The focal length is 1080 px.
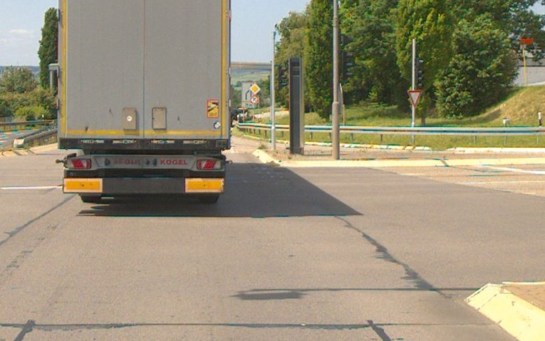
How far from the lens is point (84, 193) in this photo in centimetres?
1534

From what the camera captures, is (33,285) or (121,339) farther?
(33,285)

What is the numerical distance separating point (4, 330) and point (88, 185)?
7.66 m

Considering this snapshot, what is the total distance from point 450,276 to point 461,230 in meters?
4.45

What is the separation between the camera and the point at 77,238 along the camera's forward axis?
13.3 meters

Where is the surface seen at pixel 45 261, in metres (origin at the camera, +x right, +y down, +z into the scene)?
(-2.40, 0.92, 11.31)

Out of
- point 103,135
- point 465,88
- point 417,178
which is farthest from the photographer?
point 465,88

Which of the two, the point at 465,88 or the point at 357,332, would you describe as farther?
the point at 465,88

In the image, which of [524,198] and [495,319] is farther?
[524,198]

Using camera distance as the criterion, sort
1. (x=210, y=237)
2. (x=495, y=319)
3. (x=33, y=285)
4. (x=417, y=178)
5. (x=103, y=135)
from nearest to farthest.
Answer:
(x=495, y=319) → (x=33, y=285) → (x=210, y=237) → (x=103, y=135) → (x=417, y=178)

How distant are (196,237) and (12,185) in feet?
34.1

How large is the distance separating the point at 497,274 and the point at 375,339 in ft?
11.9

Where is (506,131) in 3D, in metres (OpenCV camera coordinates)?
(9.33, -1.51, 43.90)

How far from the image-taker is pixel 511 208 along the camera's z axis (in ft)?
61.1

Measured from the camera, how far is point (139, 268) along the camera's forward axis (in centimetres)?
1070

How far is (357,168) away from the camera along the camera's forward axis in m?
31.4

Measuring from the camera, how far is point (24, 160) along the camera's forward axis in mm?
32837

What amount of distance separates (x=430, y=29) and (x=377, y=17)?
1463cm

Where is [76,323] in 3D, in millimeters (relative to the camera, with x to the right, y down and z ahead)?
(-1455, 1080, 7994)

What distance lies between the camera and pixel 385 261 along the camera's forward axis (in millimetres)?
11437

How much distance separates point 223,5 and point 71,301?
699 cm

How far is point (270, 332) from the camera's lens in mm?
7665

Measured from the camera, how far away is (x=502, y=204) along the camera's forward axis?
63.3 ft
